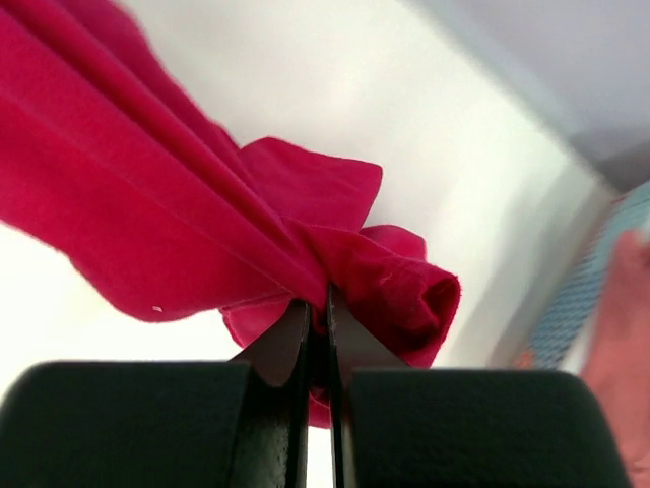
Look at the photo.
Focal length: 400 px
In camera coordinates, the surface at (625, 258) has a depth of 29 cm.
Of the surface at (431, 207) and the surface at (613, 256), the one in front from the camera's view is the surface at (613, 256).
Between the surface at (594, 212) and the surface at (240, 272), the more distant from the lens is the surface at (594, 212).
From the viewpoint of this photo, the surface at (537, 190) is 42 cm away.
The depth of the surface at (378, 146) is 38 cm.
